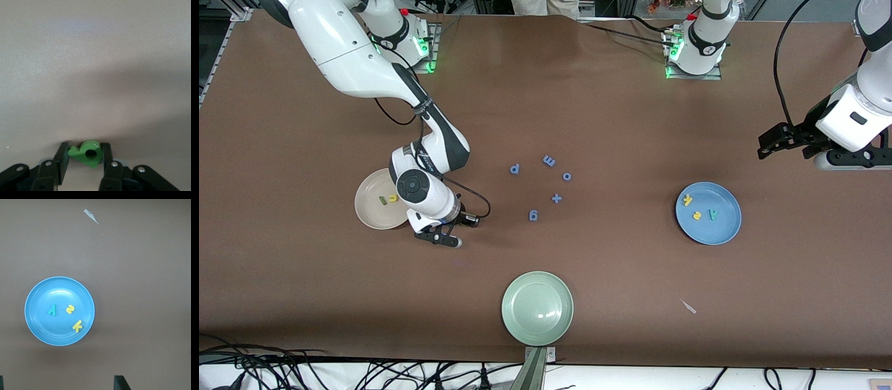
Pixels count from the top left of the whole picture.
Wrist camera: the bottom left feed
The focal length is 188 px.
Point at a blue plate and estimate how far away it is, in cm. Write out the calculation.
Position in the image: (38, 328)
Endpoints: (34, 286), (84, 336)
Size in the image = √((84 − 34)² + (336 − 286)²) = 71 px
Physical size ≈ 20.0 cm
Distance = focal length × physical size ÷ size in the image = 188 × 20.0 ÷ 71 = 53.0 cm
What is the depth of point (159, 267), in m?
0.549
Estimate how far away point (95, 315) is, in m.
0.560
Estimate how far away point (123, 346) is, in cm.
57.2
